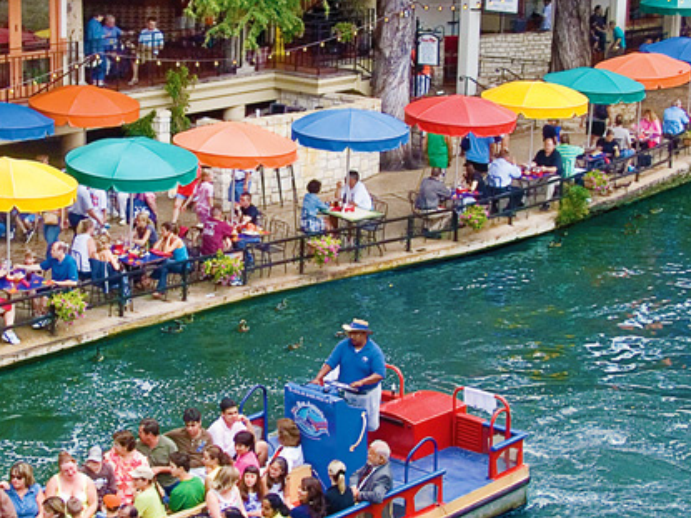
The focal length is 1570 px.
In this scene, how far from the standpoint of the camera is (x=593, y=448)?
732 inches

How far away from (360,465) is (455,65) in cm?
2298

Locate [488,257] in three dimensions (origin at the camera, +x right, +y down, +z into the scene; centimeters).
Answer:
(240, -3, 2655)

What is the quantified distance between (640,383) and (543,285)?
461 centimetres

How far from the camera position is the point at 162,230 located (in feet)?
80.7

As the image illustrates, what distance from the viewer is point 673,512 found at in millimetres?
16957

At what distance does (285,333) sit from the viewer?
2203cm

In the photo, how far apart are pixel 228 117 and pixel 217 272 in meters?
8.94

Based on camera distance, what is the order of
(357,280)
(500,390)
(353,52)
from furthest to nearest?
(353,52)
(357,280)
(500,390)

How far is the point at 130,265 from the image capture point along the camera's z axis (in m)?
22.1

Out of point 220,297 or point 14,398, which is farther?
point 220,297

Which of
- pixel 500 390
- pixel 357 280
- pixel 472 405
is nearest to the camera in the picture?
pixel 472 405

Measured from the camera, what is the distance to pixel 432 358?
21.5m

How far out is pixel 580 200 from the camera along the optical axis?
92.9 ft

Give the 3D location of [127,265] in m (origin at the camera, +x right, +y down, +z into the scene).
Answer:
(-3.09, 0.10, 22.11)

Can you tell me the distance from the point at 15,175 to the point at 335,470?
7.63m

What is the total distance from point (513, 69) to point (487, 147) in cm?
1071

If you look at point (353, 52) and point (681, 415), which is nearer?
point (681, 415)

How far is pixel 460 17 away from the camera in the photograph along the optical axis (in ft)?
122

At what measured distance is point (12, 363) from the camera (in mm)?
20076

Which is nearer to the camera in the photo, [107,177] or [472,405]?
[472,405]

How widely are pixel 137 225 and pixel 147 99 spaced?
675cm

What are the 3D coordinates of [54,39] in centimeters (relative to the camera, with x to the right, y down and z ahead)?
(-531, -401, 2827)
